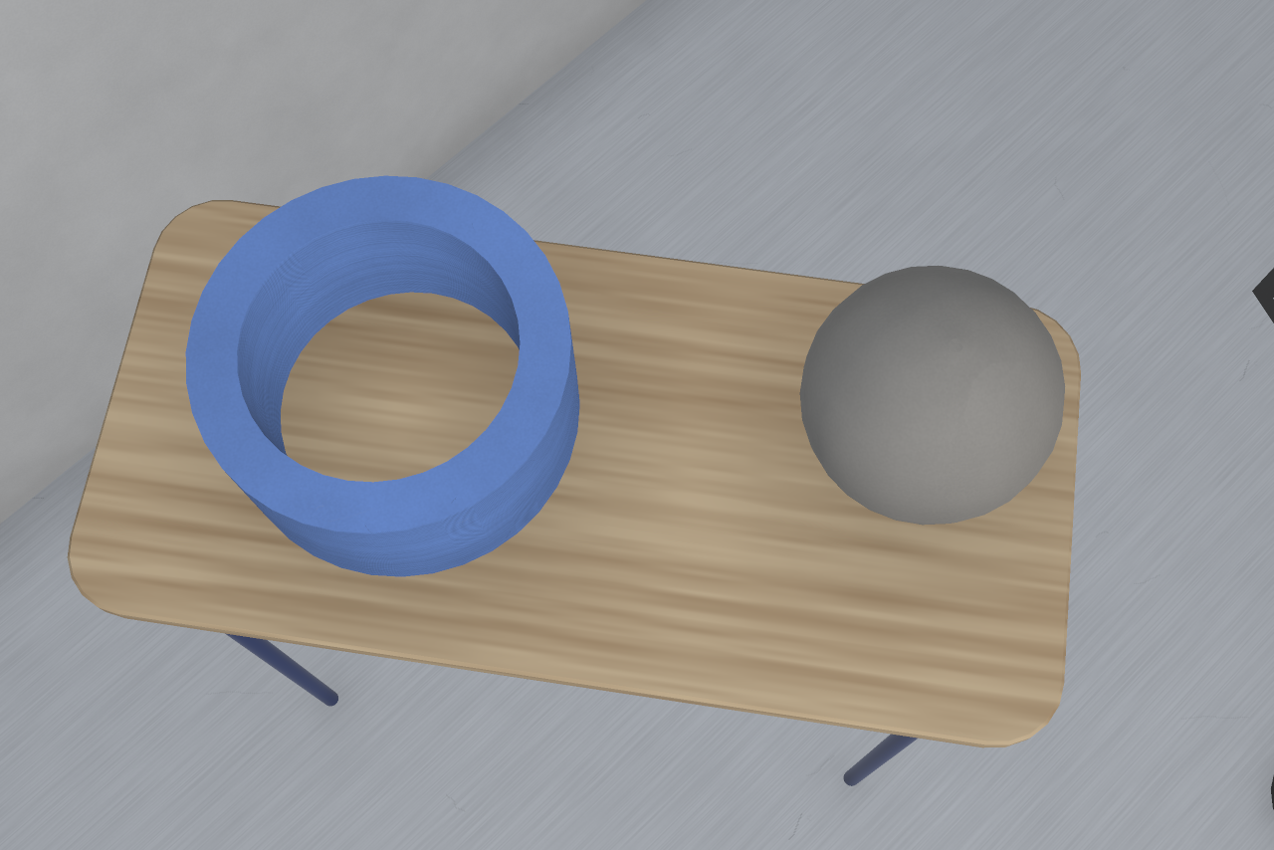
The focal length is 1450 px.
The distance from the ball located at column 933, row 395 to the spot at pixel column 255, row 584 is 19.9 cm.
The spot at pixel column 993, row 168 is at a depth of 72.5 cm.
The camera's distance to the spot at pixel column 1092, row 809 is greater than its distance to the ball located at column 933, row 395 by 26.1 cm.
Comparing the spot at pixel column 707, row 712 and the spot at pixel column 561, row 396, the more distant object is the spot at pixel column 707, row 712.
